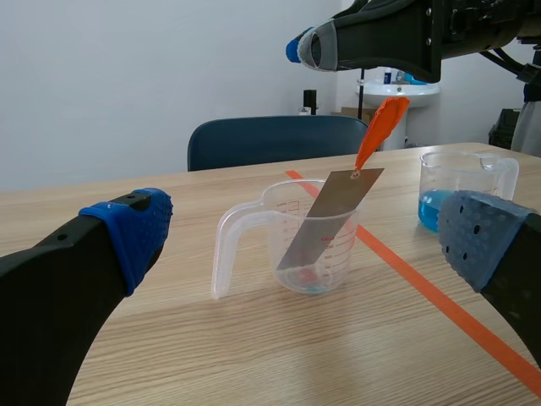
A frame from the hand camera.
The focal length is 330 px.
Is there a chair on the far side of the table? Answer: Yes, there is.
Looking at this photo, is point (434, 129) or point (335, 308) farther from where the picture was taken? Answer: point (434, 129)
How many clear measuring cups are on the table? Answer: Two.
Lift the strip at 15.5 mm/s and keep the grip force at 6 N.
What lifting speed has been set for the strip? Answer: The lifting speed is set to 15.5 mm/s.
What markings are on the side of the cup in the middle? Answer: Red measuring lines.
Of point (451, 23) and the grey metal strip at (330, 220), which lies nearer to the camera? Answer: point (451, 23)
